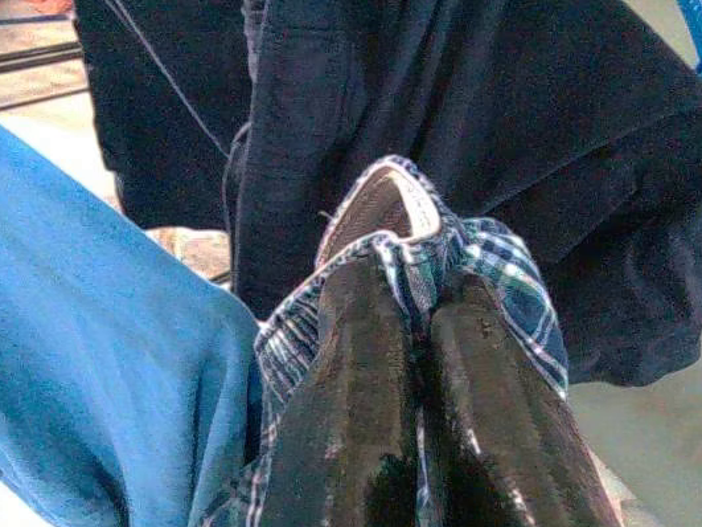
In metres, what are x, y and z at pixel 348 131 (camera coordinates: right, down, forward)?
(-0.001, -0.059, 0.241)

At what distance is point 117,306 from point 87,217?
30mm

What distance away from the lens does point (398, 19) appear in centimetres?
20.7

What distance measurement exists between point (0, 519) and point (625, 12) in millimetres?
863

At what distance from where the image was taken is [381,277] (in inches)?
3.30

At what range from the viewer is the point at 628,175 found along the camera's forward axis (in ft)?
0.734

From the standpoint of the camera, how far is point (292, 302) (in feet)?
0.419

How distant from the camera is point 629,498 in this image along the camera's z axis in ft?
2.578

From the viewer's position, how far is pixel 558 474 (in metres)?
0.055

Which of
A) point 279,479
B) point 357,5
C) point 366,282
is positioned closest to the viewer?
point 279,479

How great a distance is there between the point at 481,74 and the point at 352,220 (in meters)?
0.120

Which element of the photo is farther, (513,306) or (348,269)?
(513,306)

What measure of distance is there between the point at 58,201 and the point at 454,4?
15.6cm

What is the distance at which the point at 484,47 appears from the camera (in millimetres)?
211

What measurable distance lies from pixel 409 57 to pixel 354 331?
171 millimetres

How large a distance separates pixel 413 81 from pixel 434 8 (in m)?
0.029

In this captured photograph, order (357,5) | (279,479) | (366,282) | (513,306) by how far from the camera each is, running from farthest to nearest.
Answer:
1. (357,5)
2. (513,306)
3. (366,282)
4. (279,479)

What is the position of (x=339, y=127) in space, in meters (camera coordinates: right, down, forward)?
(-0.005, -0.060, 0.238)

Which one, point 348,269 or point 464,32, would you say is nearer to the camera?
point 348,269

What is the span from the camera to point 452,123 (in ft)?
0.740

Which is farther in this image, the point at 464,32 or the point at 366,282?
the point at 464,32

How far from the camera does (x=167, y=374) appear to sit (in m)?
0.179

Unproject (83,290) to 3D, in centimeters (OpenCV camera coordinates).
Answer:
(-8.6, 0.9, 17.7)
